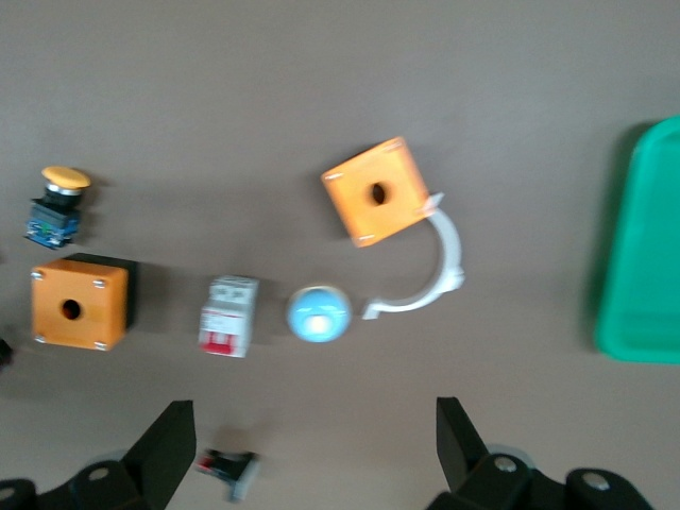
from the fingertips to the white curved strip, what's the x, y, z offset in centimetres? axes are x forward, y left, z up.
(28.2, -12.7, 3.8)
Measured from the gripper fingertips, where does the small blue dome sit? Use centimetres and the camera axes x forward, y left, z up, and give x, y, z.
(26.2, 1.2, 0.4)
